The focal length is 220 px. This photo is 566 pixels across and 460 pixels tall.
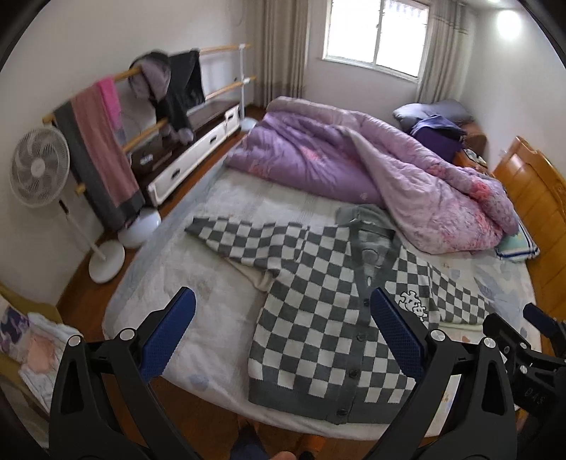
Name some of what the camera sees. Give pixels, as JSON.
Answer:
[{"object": "bed", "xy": [198, 318]}]

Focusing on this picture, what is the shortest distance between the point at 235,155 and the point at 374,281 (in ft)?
2.740

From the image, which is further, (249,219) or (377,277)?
(249,219)

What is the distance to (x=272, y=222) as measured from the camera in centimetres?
81.6

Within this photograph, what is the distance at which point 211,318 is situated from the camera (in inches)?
22.04

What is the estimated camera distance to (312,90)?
2635mm

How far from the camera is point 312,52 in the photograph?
2.240m

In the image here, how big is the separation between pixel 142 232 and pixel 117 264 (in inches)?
11.65

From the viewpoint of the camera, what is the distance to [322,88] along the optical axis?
2.573 metres

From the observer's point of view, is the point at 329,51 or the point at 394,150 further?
the point at 329,51

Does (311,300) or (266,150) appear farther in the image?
(266,150)

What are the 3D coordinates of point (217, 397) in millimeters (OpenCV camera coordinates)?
(-169, 441, 417)

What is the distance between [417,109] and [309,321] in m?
2.694

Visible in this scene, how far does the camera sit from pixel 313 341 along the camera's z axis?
51.5 cm

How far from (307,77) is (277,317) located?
10.288ft

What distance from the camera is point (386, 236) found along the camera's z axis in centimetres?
74.9

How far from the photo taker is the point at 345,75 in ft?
7.714

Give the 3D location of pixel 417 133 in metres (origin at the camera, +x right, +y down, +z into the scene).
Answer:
(1.387, -0.978, 1.734)
